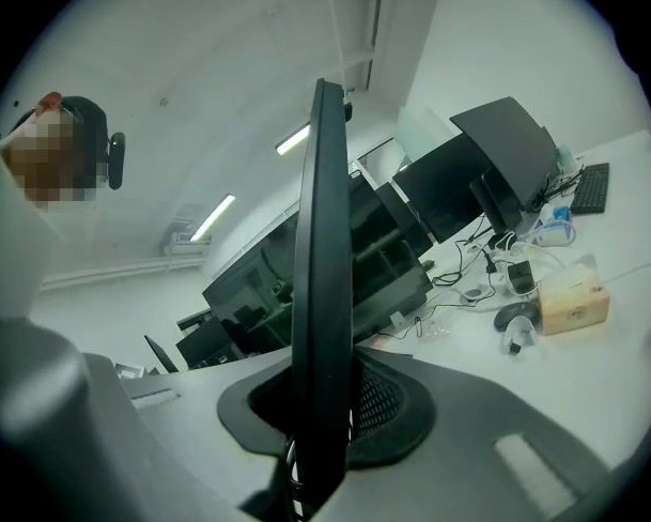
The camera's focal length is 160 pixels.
The camera sees the spot at (188, 280) at a depth of 2881 millimetres.
Of the spot at (452, 335) and the spot at (188, 275), the more distant from the viewpoint is the spot at (188, 275).
The distance between the lens and the spot at (381, 282) is 395 millimetres.
The distance between the lens and the spot at (253, 236) is 3019 millimetres.
The vector from the spot at (381, 282) to the spot at (188, 275) has a length of 4027 millimetres.
